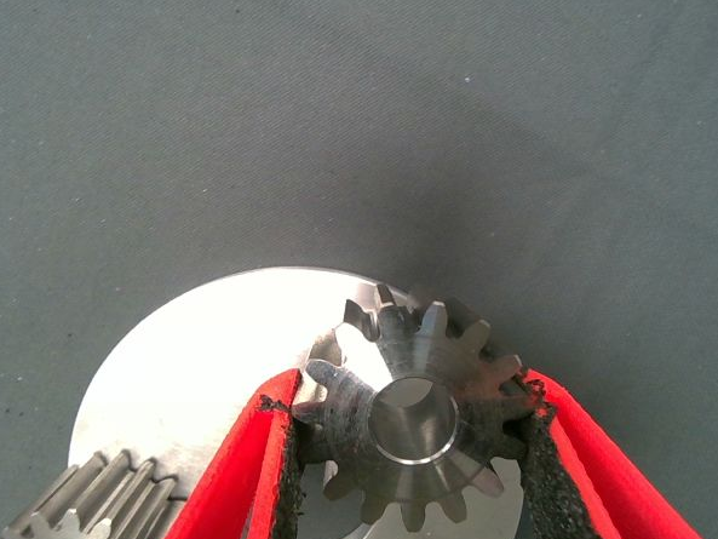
Operator: Pixel (382,95) — depth?
1) 26.2 cm
2) 13.0 cm
Robot: 2) 13.0 cm
Operator: Is pixel (452,492) at less than 15 cm from the camera?
1) No
2) Yes
Robot: 2) Yes
Operator: What's the 3D distance pixel (70,274) to pixel (17,338)?
1) 1.4 cm
2) 2.5 cm
Robot: 2) 2.5 cm
